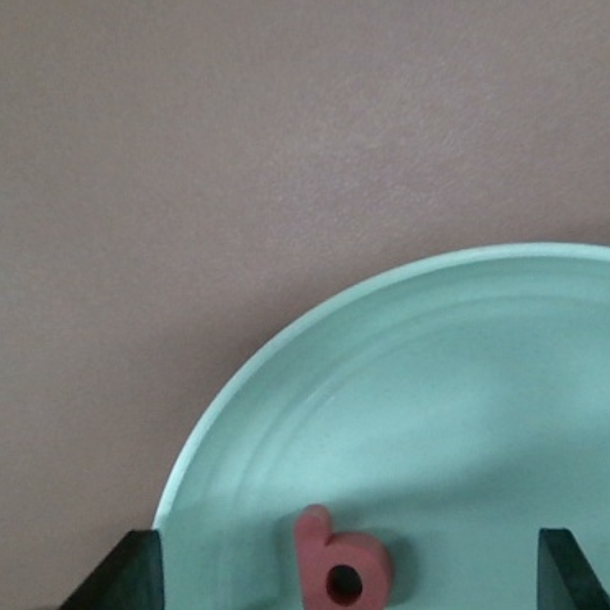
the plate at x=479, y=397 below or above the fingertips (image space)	above
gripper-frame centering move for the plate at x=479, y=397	right 3 centimetres and up 4 centimetres
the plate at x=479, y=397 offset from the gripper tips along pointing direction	1 centimetre
